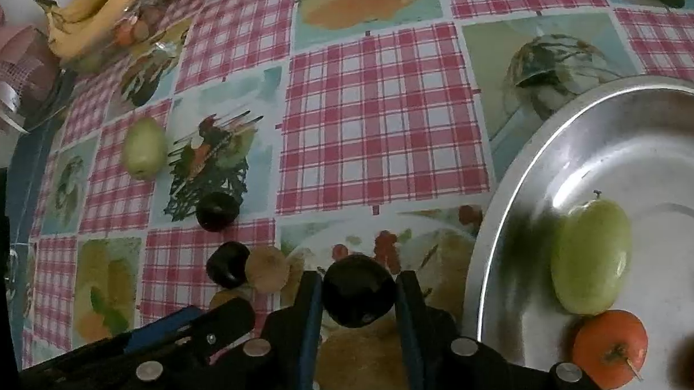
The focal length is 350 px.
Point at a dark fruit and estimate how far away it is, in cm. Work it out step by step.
Position in the image: (357, 287)
Edges: (335, 261), (377, 318)
Size in the image = sqrt((377 - 335)^2 + (318 - 261)^2) = 71 px
Physical size ≈ 2.6 cm
Distance from the camera = focal length * physical size / size in the image = 350 * 2.6 / 71 = 12.8 cm
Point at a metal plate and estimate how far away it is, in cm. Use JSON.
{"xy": [637, 158], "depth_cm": 14.5}
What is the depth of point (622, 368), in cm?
9.8
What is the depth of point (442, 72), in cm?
20.5
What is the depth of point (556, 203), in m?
0.153
